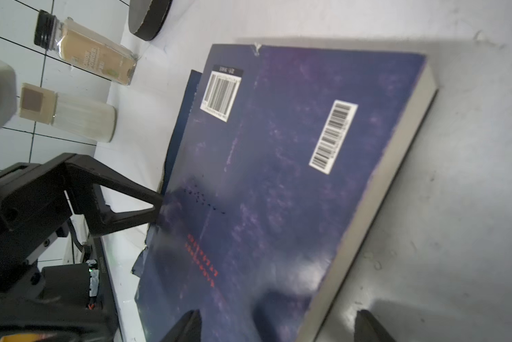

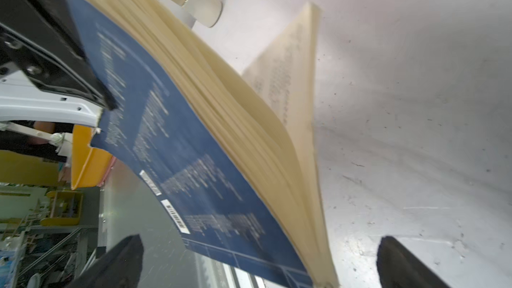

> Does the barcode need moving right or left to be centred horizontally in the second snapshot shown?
right
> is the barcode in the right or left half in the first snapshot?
right
